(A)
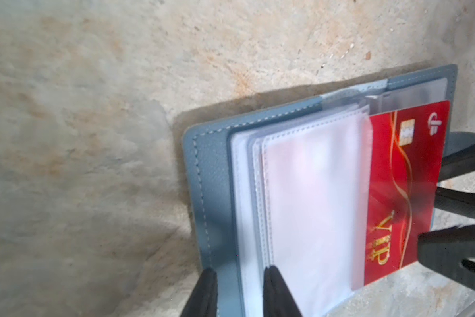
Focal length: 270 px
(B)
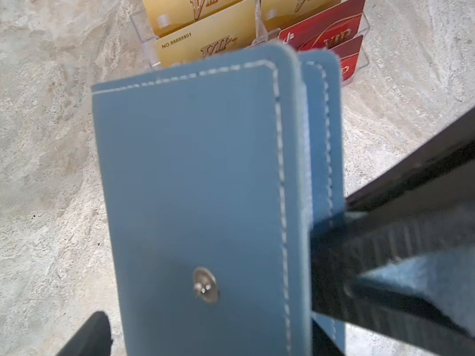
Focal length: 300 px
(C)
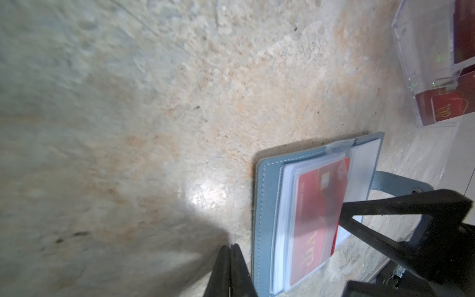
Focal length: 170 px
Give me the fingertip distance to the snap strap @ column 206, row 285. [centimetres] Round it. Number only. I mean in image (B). 2
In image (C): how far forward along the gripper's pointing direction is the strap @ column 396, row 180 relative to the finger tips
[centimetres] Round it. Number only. 7
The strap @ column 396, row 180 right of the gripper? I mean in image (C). Yes
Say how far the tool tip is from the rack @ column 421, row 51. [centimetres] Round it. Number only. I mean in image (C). 26
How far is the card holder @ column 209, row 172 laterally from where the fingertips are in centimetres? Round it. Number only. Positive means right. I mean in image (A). -1
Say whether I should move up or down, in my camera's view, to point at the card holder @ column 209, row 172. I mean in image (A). up
